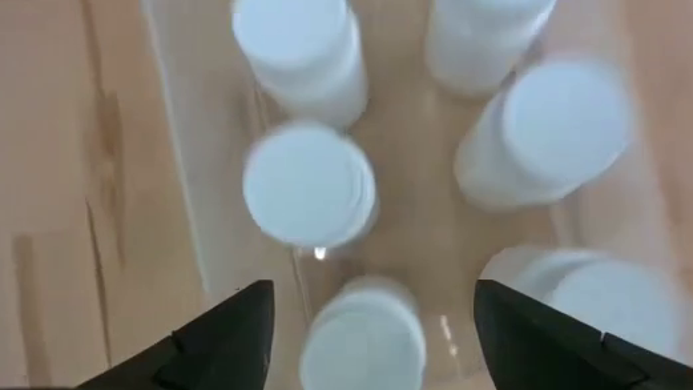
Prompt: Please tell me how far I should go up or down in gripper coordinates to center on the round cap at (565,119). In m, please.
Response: 0.042m up

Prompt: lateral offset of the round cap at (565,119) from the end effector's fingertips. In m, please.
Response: 0.052m right

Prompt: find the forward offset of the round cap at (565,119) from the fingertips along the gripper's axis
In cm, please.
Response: 2.9cm

